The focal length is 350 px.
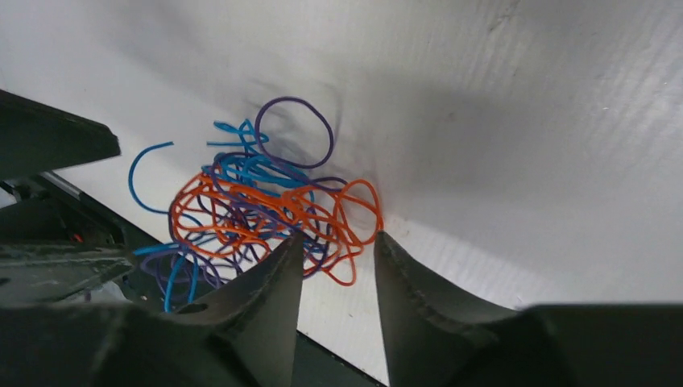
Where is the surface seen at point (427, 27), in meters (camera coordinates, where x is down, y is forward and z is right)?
(-0.062, 0.131, 0.033)

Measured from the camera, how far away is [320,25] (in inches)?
5.96

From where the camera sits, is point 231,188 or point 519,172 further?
point 231,188

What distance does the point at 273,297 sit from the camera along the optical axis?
83 mm

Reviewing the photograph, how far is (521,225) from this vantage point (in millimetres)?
141

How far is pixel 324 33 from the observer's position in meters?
0.15

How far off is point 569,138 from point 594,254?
4.7cm

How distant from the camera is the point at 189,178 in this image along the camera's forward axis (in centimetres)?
24.0

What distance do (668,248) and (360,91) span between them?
0.421 feet

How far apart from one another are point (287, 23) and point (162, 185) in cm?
16.5

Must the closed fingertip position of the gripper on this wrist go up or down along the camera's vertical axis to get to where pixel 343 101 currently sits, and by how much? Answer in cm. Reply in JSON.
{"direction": "up", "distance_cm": 5.9}

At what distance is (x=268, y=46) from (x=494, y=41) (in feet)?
0.33

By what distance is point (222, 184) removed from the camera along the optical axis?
179 mm

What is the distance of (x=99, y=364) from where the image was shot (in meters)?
0.03

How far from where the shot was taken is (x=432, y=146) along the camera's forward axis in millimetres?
147

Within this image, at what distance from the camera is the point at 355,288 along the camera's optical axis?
20.1 centimetres

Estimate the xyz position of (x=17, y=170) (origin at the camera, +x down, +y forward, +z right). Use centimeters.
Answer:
(-0.9, 15.5, -14.4)

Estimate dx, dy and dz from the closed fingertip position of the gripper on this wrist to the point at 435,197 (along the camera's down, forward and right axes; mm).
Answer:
(-15, 6, 44)

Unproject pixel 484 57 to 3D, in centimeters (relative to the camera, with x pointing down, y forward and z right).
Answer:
(-4.8, 12.5, 5.2)

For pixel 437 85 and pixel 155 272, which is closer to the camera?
pixel 437 85

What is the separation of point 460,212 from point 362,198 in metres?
0.05

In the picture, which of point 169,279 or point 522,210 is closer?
point 522,210

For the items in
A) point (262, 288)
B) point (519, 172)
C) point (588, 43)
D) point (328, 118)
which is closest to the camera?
point (262, 288)

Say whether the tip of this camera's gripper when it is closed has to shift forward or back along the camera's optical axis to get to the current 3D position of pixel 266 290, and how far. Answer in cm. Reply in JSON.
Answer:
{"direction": "back", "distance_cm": 6.5}

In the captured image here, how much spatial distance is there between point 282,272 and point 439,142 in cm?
8.6

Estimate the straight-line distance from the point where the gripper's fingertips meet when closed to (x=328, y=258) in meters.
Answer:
0.05

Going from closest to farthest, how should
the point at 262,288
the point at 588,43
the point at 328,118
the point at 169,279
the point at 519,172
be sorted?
the point at 262,288 < the point at 588,43 < the point at 519,172 < the point at 328,118 < the point at 169,279
